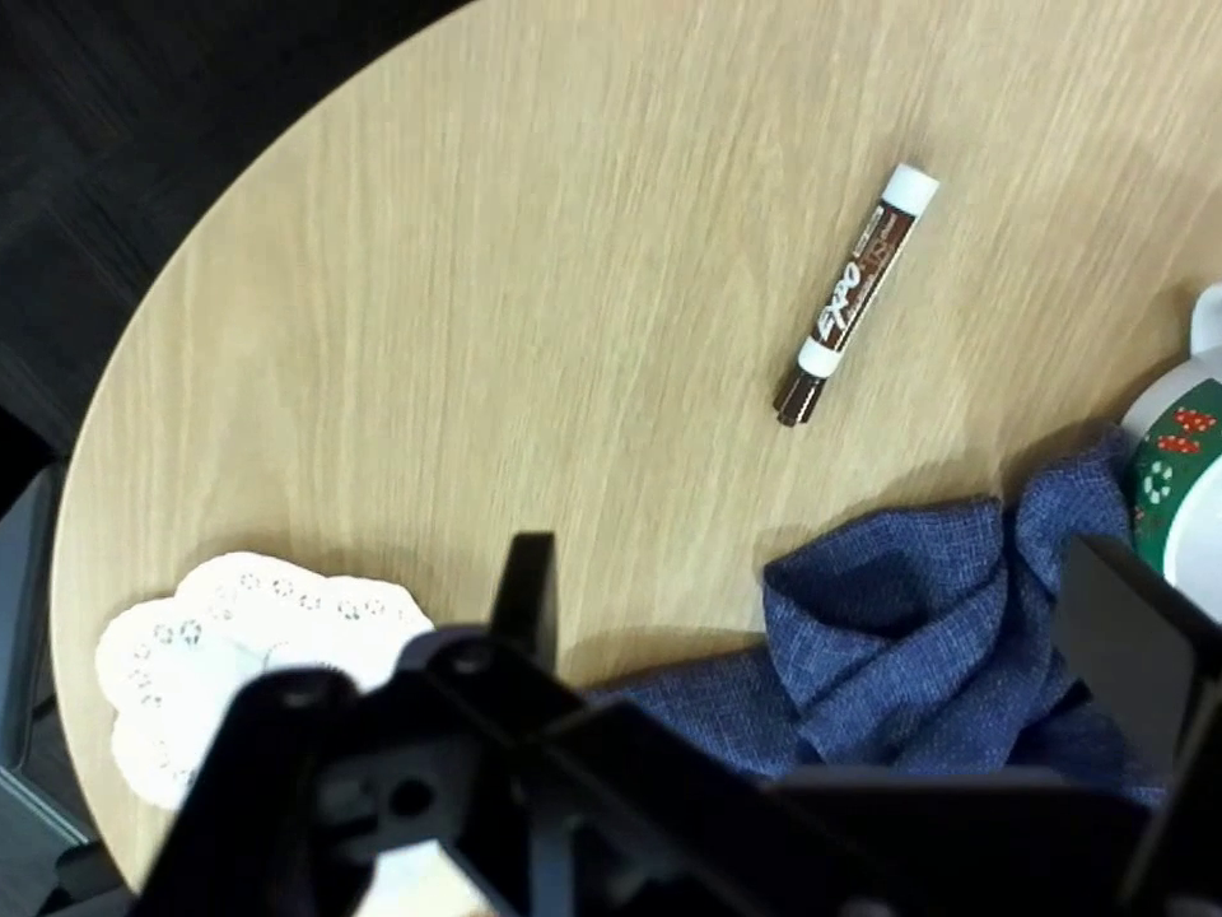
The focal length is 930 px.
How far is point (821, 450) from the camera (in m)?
0.437
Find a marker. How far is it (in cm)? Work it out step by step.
Location: (853, 292)
Opposite edges: (780, 421), (920, 170)
Size in pixels = √((920 − 780)² + (421 − 170)²) = 287 px
Actual size ≈ 11.7 cm
Distance from the camera = focal length × actual size ÷ size in pixels = 930 × 11.7 ÷ 287 = 37.9 cm
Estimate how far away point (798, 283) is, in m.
0.402
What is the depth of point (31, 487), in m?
0.729
